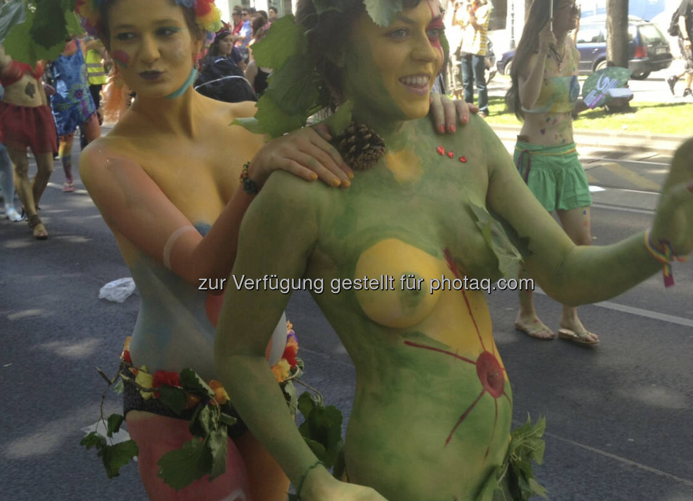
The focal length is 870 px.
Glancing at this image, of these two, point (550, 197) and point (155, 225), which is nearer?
point (155, 225)

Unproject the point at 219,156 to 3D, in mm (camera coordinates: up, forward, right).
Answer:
(251, 2321, -337)

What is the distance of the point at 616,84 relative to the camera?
5.24m

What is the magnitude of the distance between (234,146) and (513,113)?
11.0 ft

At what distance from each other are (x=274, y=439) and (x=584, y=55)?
67.4 feet

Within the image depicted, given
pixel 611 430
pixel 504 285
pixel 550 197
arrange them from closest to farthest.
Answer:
1. pixel 504 285
2. pixel 611 430
3. pixel 550 197

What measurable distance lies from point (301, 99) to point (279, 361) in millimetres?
832

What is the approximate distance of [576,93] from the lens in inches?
202

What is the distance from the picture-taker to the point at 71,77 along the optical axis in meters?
9.51

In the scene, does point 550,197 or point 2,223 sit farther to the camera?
point 2,223

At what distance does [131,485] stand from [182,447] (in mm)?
1983

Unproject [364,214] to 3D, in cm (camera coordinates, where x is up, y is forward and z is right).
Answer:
(7, 165, 4)

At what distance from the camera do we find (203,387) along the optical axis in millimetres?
2101

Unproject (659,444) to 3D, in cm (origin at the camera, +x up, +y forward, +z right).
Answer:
(-87, 385, 139)

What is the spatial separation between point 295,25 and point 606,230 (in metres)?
6.53

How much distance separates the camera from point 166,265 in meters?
2.07

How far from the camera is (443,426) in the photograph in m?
1.66

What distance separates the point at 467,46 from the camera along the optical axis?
15.0m

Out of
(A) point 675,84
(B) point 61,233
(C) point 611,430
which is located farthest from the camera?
(A) point 675,84

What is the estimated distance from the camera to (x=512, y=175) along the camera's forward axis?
186 centimetres

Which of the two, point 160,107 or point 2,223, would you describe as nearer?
point 160,107

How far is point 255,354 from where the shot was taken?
1.70 m

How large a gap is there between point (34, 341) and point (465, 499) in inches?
179
